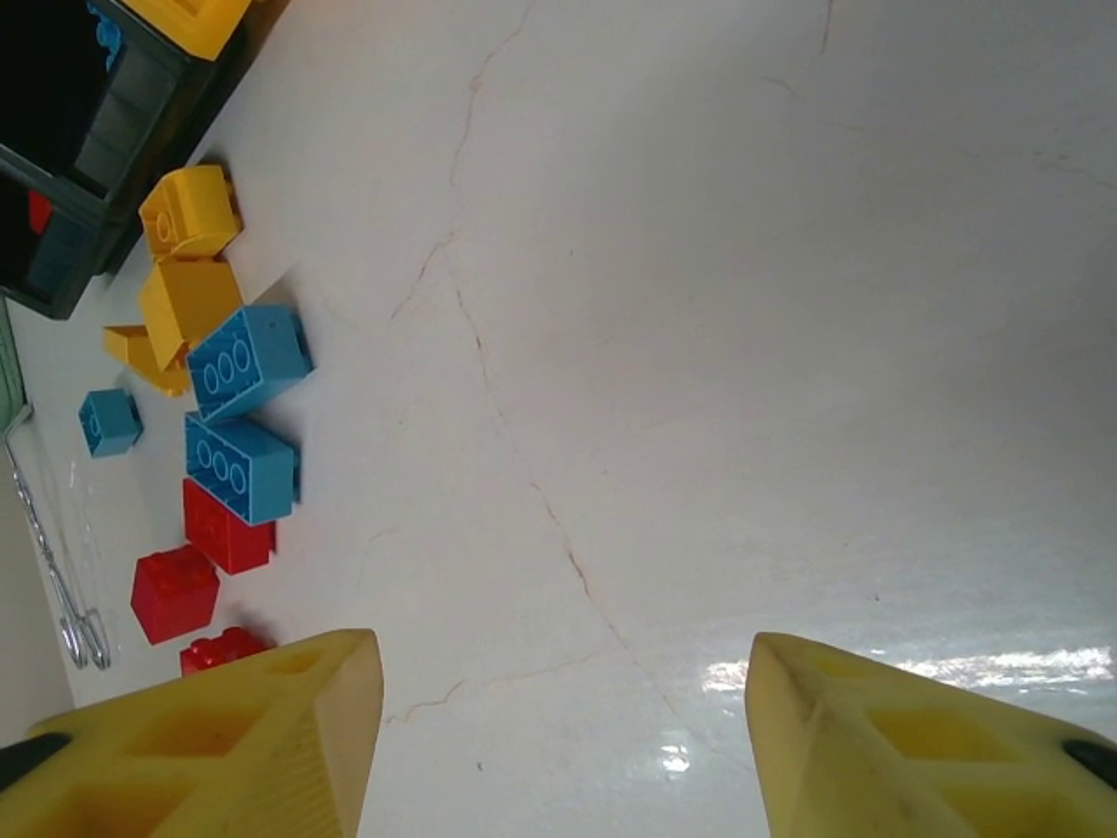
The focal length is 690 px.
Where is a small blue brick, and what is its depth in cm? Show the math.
Pixel: (107, 414)
Edges: (100, 392), (121, 453)
Size in the image = sqrt((121 - 100)^2 + (453 - 392)^2) = 65 px
Physical size ≈ 3.9 cm
Distance = focal length * physical size / size in the image = 690 * 3.9 / 65 = 41.4 cm
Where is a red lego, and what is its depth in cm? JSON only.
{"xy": [177, 583], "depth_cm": 36.0}
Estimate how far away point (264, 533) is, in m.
0.316
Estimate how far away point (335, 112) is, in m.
0.245
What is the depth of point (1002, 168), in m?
0.122
